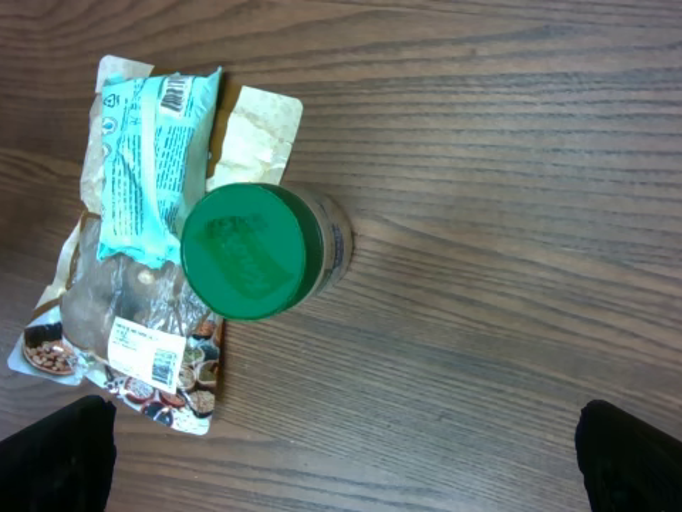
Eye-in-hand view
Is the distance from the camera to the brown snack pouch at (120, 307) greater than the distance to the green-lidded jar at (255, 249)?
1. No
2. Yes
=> 2. Yes
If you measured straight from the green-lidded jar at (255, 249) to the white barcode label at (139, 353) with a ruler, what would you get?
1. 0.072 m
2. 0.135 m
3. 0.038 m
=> 2. 0.135 m
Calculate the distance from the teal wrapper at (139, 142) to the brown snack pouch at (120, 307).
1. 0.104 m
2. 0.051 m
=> 1. 0.104 m
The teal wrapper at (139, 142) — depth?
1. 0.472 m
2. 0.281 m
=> 2. 0.281 m
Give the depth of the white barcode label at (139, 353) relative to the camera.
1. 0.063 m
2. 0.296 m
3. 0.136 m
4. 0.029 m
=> 2. 0.296 m
